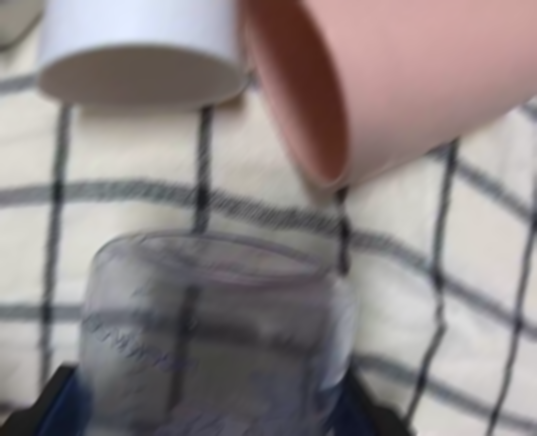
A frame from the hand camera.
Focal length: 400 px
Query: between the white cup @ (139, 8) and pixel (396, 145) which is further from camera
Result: pixel (396, 145)
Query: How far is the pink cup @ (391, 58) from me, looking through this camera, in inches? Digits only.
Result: 4
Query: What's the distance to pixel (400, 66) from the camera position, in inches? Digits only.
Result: 4
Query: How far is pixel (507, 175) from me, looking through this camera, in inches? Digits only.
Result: 7
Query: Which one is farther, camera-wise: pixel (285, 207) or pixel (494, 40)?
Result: pixel (285, 207)
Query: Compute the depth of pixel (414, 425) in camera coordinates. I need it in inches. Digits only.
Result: 7
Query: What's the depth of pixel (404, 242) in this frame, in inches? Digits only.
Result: 6
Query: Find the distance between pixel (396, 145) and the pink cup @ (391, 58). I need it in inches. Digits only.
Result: 1
